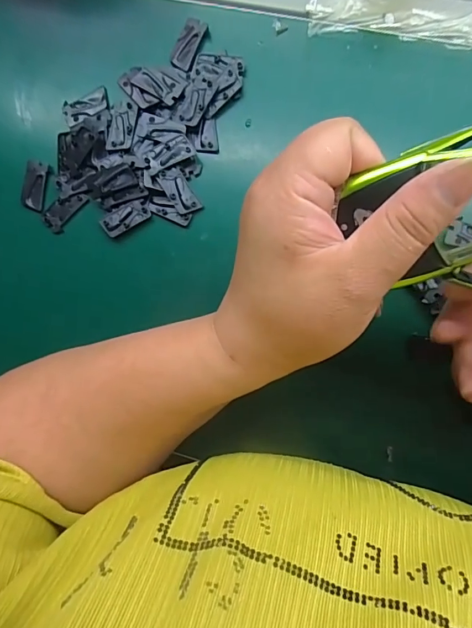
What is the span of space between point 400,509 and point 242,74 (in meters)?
0.274

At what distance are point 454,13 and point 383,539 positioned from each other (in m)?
0.306

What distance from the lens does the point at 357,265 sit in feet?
0.542

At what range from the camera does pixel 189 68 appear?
0.291 metres

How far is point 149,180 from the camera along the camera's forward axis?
0.959ft

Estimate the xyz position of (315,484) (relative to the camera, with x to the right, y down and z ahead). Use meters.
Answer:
(0.038, 0.081, 0.207)

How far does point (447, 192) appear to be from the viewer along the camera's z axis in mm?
154

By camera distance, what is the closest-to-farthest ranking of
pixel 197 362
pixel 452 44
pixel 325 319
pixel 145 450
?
pixel 325 319 < pixel 197 362 < pixel 145 450 < pixel 452 44

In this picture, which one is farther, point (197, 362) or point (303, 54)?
point (303, 54)

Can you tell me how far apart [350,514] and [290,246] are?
0.397ft

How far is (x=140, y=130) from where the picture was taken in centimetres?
29.3

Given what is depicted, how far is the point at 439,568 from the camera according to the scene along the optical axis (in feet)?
0.583

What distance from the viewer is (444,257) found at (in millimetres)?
179

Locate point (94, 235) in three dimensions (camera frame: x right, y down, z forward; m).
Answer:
(-0.100, -0.055, 0.306)

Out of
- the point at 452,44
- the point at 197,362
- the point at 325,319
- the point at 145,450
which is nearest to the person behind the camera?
the point at 325,319

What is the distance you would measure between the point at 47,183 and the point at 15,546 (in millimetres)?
230

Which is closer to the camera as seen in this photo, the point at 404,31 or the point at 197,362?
the point at 197,362

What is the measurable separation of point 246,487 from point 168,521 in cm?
3.8

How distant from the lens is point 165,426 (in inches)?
8.64

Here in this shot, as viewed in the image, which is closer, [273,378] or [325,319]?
[325,319]

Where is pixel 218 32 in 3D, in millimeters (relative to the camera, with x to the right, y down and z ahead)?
(-12, -193, 298)

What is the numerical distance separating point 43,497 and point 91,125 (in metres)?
0.235

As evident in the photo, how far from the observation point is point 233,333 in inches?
7.85
